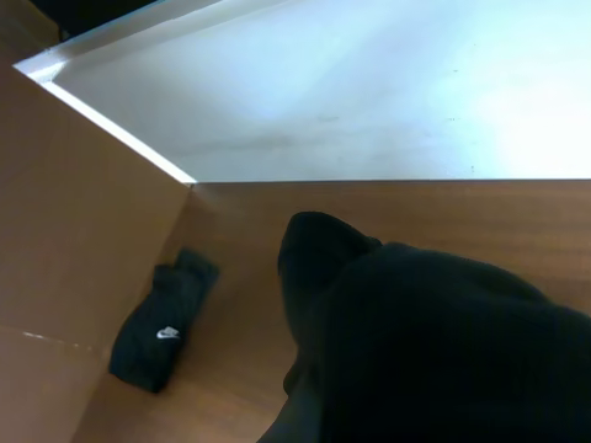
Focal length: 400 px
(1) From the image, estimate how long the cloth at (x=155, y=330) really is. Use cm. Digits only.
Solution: 27.6
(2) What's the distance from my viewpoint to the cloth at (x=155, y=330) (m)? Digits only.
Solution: 0.775
